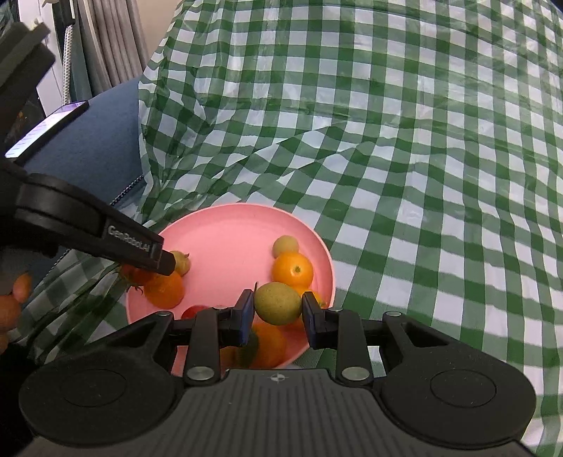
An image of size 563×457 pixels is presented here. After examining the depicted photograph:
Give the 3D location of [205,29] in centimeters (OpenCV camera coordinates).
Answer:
(-15.0, -42.2, 39.9)

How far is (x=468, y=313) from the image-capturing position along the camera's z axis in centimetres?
20.6

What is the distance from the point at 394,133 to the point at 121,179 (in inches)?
17.48

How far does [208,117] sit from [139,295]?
35.2cm

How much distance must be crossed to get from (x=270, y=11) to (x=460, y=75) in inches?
15.32

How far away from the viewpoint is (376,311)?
0.225 meters

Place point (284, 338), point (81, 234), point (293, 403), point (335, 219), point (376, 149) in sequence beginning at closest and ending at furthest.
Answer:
point (293, 403) < point (81, 234) < point (284, 338) < point (335, 219) < point (376, 149)

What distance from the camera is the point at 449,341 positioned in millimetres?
64

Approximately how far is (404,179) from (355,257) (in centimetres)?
15.6

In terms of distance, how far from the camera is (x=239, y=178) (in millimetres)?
362

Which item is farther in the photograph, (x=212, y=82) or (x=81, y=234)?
(x=212, y=82)

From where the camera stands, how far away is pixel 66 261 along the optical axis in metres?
0.249

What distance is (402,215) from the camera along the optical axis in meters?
0.303

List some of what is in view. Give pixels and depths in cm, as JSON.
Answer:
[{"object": "pink plate", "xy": [228, 232], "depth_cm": 29.4}, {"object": "orange", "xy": [293, 270], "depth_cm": 22.5}, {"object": "green-yellow fruit", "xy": [278, 303], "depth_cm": 13.3}]

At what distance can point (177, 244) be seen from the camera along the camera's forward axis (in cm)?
28.1

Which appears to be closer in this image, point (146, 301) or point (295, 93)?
point (146, 301)

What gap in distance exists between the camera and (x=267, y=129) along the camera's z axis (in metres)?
0.449

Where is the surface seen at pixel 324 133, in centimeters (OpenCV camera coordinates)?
(7.8, -17.6, 42.3)
